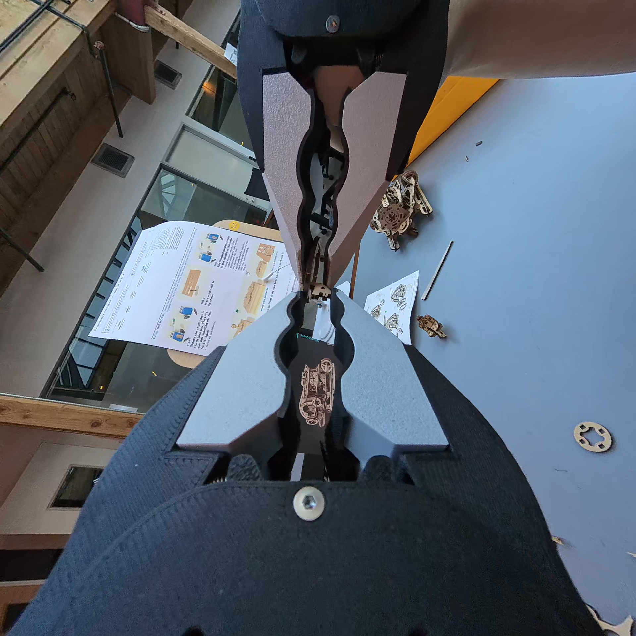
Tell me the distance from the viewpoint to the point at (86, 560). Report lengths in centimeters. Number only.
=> 4.6
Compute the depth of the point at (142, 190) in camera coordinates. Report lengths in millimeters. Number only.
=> 4083
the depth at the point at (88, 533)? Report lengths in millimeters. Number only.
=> 50
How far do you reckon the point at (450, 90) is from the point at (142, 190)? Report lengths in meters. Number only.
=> 4.925
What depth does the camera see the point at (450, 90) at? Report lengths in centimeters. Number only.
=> 43.0
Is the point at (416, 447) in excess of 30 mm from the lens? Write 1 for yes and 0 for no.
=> 1
